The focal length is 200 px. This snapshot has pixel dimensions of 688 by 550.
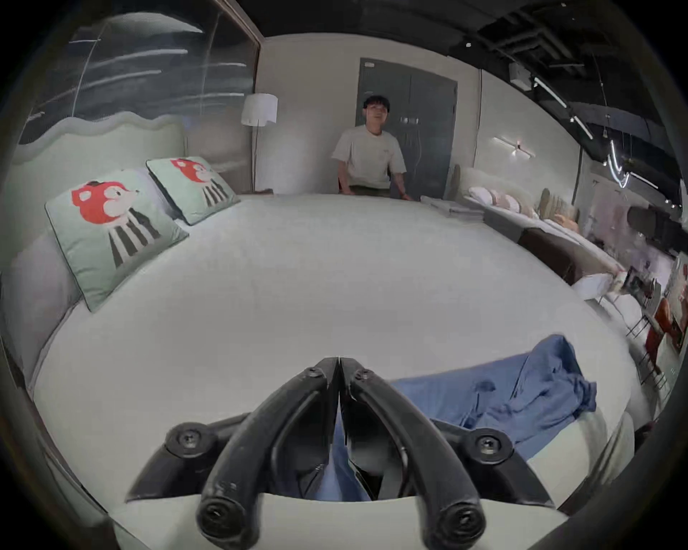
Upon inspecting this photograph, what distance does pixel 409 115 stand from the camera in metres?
2.096

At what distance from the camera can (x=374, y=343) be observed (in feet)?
0.856

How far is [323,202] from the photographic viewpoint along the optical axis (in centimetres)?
97.8

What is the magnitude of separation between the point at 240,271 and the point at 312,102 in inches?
104.50

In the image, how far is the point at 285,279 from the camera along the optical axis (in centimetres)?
37.8

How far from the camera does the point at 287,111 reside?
6.444 feet

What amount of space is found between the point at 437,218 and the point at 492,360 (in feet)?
2.688

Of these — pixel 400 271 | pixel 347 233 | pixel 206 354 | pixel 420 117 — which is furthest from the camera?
pixel 420 117

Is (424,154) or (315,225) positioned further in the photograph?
(424,154)

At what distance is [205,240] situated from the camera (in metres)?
0.523

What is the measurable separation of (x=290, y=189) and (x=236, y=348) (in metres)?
2.617

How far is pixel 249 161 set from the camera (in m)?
2.153

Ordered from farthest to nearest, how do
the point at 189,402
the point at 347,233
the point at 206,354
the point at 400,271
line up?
the point at 347,233, the point at 400,271, the point at 206,354, the point at 189,402

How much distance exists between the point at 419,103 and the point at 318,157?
1.605 meters

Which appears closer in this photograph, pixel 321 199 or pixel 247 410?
pixel 247 410

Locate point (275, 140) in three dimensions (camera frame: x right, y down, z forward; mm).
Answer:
(-879, -1707, 2127)

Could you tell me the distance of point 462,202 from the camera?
244.8 centimetres

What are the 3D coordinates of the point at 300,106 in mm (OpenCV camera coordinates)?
(-551, -2108, 1953)

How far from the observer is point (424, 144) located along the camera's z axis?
91.16 inches

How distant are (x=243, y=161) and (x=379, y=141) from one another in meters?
1.735

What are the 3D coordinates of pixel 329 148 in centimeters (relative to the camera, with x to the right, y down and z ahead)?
(-19.8, -160.3, 227.4)

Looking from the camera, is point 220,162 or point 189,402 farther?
point 220,162

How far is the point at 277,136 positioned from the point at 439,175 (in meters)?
2.306
